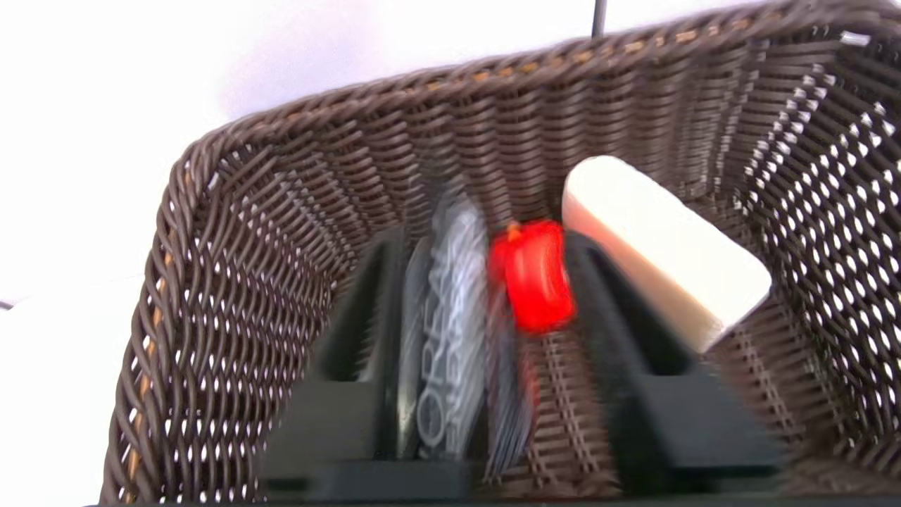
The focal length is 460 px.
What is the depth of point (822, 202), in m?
0.201
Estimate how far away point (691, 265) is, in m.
0.169
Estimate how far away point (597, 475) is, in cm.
19.5
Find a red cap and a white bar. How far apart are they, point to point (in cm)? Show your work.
Red cap: pixel (533, 277), depth ≈ 20.2 cm
White bar: pixel (662, 247), depth ≈ 17.5 cm
Difference in the image plane ≈ 4.7 cm
Depth difference = 20.2 - 17.5 = 2.7 cm
Distance = √(difference in the image plane² + depth difference²) = √(4.7² + 2.7²) = 5.4 cm
